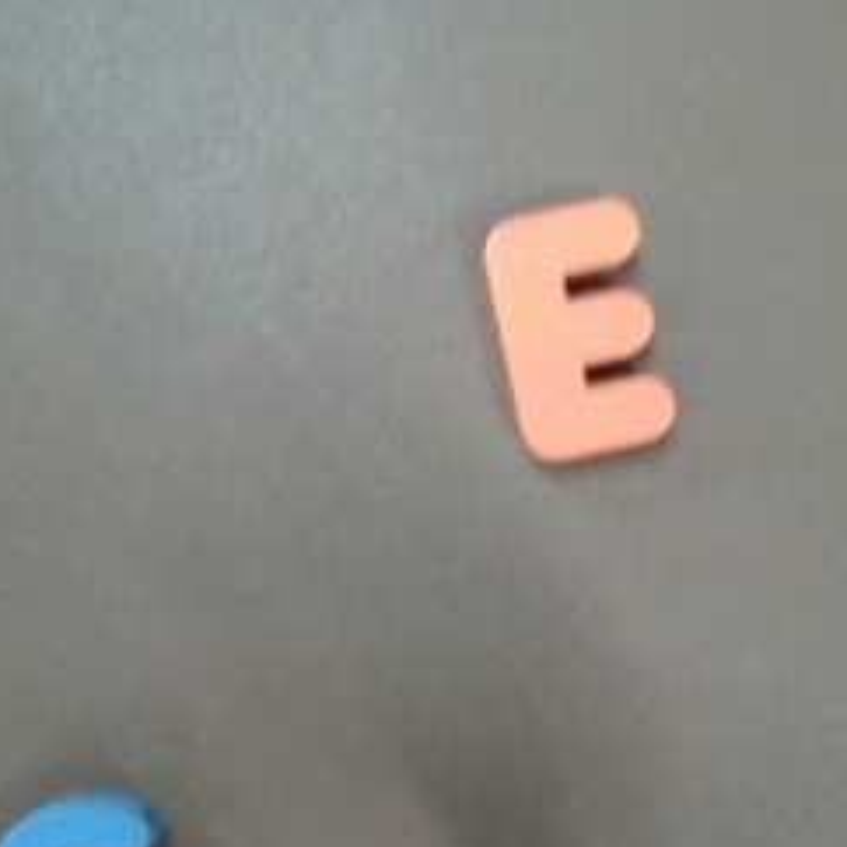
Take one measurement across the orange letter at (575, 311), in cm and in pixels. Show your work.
Physical size ≈ 3.3 cm
Edges: (554, 207), (604, 454)
Apparent size = √((604 − 554)² + (454 − 207)²) = 252 px
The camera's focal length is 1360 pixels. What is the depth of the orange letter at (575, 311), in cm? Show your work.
Distance = focal length × physical size ÷ apparent size = 1360 × 3.3 ÷ 252 = 17.8 cm
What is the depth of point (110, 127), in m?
0.181
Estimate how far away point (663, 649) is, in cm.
18.7
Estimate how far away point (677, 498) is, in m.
0.185
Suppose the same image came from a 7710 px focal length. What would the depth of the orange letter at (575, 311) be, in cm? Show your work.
Distance = focal length × physical size ÷ apparent size = 7710 × 3.3 ÷ 252 = 101.0 cm
